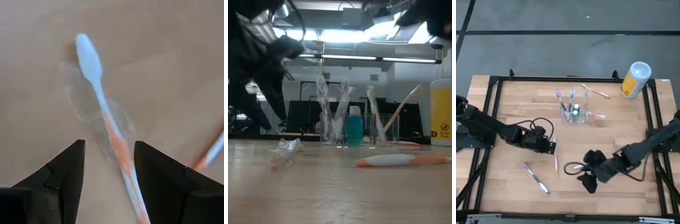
Would the jaws have to travel up or down in the wrist-cam image to be aimed directly at the wrapped orange-and-white toothbrush @ (x=101, y=102)? Return JSON.
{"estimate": "up"}
